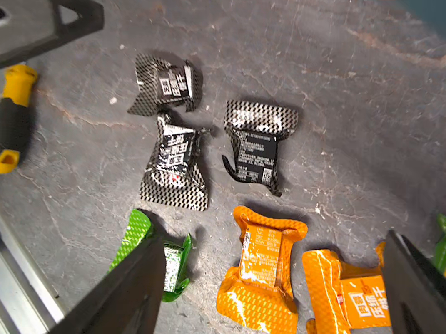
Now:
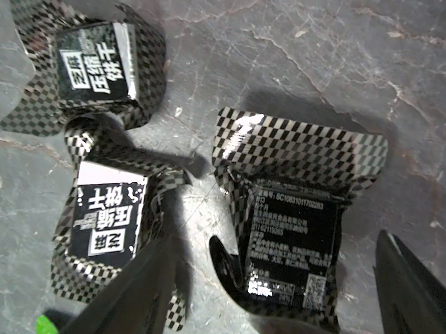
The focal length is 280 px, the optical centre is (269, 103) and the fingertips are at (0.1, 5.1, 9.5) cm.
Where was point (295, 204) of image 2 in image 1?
[258, 138]
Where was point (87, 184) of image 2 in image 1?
[167, 134]
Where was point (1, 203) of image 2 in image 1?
[116, 155]
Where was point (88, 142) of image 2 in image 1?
[167, 118]
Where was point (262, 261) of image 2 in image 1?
[244, 163]
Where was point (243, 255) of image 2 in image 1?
[236, 161]
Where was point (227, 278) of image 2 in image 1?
[229, 171]
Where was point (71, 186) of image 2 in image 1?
[155, 142]
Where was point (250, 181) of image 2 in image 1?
[239, 130]
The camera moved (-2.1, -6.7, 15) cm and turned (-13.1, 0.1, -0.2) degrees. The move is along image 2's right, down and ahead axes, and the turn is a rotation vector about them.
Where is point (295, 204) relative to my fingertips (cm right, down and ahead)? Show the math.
Same point in image 1: (258, 138)
Lens distortion: small
Corrected for the turn = (258, 138) rotated by (13.1, -0.1, 0.2) degrees = (258, 74)
Parallax in y = 74 - 204 = -130 px
Pixels from centre = 74 - 103 = -29 px
Depth = (focal length × move down - pixels from centre × move ahead) / parallax = (280 × (-6.7) - (-29) × 15) / (-130) = (-1876 - (-435)) / (-130) = -1441 / (-130) = 11.1 cm
Right of the camera ≈ 1.0 cm
Down from the camera ≈ 3.7 cm
From the fingertips = (right, down, depth) - fingertips = (1.0, 3.7, 11.1) - (0.1, 5.1, 9.5) = (0.9, -1.4, 1.6) cm
Would closing now pinch that exact spot? no
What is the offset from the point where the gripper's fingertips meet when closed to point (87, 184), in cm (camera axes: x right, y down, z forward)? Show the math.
Same point in image 1: (167, 134)
Lens distortion: small
Corrected for the turn = (167, 134) rotated by (13.1, -0.1, 0.2) degrees = (166, 69)
Parallax in y = 69 - 184 = -115 px
Pixels from centre = 69 - 103 = -34 px
Depth = (focal length × move down - pixels from centre × move ahead) / parallax = (280 × (-6.7) - (-34) × 15) / (-115) = (-1876 - (-510)) / (-115) = -1366 / (-115) = 11.9 cm
Right of the camera ≈ -7.7 cm
Down from the camera ≈ 3.2 cm
From the fingertips = (right, down, depth) - fingertips = (-7.7, 3.2, 11.9) - (0.1, 5.1, 9.5) = (-7.8, -1.9, 2.4) cm
Would closing now pinch that exact spot? no
